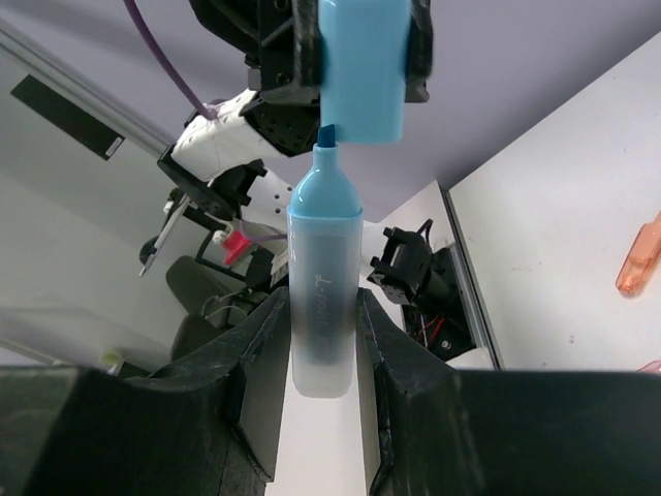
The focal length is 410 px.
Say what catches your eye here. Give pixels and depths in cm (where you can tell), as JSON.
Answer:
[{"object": "clear-bodied blue highlighter", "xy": [322, 290]}, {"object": "cap", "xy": [362, 72], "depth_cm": 10.7}]

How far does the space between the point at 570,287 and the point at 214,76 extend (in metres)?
0.617

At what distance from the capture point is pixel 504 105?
0.720m

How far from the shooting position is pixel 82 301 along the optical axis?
95.63 inches

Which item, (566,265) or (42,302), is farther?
(42,302)

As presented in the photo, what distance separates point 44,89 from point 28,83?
0.028 m

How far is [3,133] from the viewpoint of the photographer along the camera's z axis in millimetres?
2339

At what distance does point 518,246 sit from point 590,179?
127mm

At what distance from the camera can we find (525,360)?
0.472 metres

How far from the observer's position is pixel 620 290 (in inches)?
16.73

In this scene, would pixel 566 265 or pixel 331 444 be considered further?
pixel 331 444

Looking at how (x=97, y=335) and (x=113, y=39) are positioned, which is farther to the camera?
(x=97, y=335)

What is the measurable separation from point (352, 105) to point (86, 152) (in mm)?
2966

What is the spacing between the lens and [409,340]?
3.72 inches

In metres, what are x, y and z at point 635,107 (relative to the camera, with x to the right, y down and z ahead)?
(0.406, -0.188, 0.549)

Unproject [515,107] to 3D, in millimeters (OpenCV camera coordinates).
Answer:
(316, -246, 721)

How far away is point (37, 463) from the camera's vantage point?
1.21 inches

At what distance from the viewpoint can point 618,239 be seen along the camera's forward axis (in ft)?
1.525
